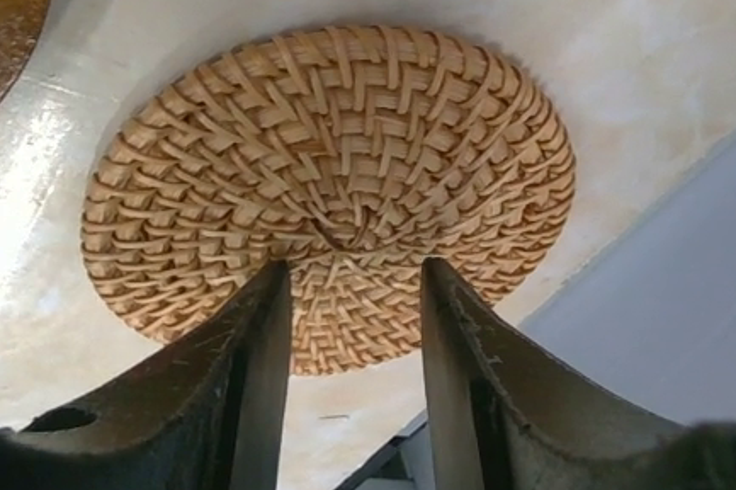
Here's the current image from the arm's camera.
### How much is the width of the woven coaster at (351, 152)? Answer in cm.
Roughly 9.5 cm.

